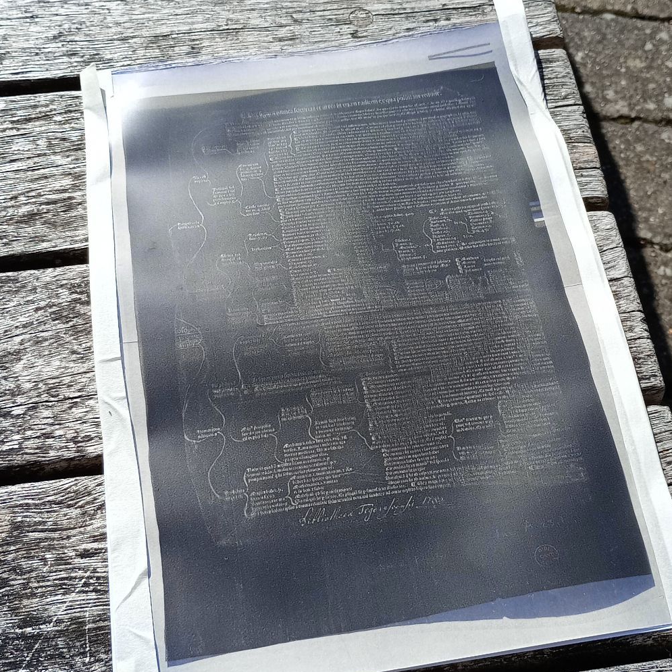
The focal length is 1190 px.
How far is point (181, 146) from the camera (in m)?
0.569
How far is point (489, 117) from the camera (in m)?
0.584
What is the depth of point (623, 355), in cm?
53.4
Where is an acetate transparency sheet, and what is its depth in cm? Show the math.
Position in the image: (356, 370)
Edges: (269, 62), (437, 662)
Size in the image = √((437 - 269)² + (662 - 62)²) = 623 px
Actual size ≈ 27.2 cm
Depth = focal length × actual size / size in the image = 1190 × 27.2 / 623 = 52.0 cm
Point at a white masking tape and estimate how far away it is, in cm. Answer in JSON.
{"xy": [125, 498], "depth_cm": 49.7}
